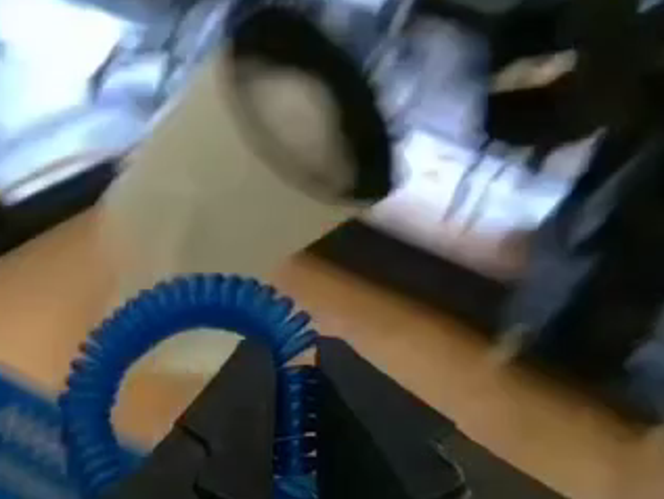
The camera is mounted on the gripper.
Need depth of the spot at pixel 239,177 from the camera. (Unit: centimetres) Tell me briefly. The spot at pixel 239,177 sits 29.7 cm from the camera.
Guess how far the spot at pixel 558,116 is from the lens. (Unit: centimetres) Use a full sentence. Looking through the camera, the spot at pixel 558,116 is about 28.4 cm away.
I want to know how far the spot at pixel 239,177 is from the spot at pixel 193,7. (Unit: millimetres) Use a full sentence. The segment joining the spot at pixel 239,177 and the spot at pixel 193,7 has a length of 2752 mm.
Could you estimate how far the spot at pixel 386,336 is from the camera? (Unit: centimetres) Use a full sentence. Relative to the camera, the spot at pixel 386,336 sits at a depth of 46.8 cm.
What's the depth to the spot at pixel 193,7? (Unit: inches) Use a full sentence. The z-distance from the camera to the spot at pixel 193,7 is 110.5 in.
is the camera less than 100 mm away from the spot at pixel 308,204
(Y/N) N
